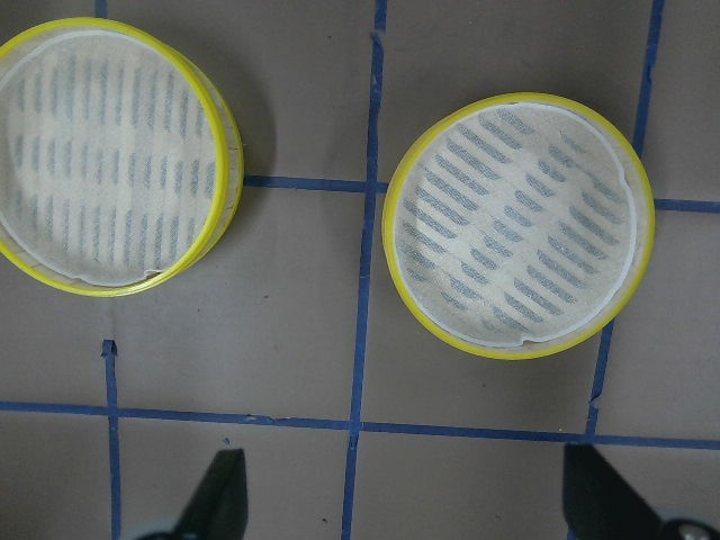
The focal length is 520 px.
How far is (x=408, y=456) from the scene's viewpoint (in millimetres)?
536

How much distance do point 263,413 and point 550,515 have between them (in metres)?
0.318

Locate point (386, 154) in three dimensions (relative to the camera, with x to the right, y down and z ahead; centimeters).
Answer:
(2.2, -10.5, 47.8)

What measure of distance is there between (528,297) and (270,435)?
0.949ft

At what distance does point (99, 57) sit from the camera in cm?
43.2

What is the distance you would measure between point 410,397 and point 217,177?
0.920 feet

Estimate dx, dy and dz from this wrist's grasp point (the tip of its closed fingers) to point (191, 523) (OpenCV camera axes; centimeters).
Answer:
(-4.8, -0.4, -4.9)

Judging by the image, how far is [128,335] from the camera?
20.20 inches

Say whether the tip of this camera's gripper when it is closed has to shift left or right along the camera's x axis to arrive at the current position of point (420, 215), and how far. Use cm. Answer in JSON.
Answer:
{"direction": "right", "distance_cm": 3.9}

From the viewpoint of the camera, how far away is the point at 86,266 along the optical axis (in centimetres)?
46.2

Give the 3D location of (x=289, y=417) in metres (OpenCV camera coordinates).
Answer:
(-0.073, 0.150, 0.529)

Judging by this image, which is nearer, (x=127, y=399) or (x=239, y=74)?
(x=239, y=74)

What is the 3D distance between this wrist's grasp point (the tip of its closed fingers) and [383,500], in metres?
0.427

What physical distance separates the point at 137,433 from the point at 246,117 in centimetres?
33.6

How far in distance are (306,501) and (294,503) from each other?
0.013 meters

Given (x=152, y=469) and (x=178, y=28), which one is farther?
(x=152, y=469)

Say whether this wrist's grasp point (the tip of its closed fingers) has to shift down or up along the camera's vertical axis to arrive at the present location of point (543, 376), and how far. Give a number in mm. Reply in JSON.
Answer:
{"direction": "down", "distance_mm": 48}

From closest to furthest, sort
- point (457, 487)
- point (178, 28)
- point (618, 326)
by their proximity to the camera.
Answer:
point (178, 28) → point (618, 326) → point (457, 487)

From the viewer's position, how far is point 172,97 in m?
0.439

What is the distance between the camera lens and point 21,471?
54.6 cm

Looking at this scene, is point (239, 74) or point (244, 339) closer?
point (239, 74)

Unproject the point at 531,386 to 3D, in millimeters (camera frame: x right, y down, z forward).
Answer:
(168, 116, 520)

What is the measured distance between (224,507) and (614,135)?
40.6cm

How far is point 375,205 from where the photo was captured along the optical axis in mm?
487

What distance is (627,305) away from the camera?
504mm

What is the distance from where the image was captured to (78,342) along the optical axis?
0.515 meters

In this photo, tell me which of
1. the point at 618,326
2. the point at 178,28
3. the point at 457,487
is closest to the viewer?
the point at 178,28
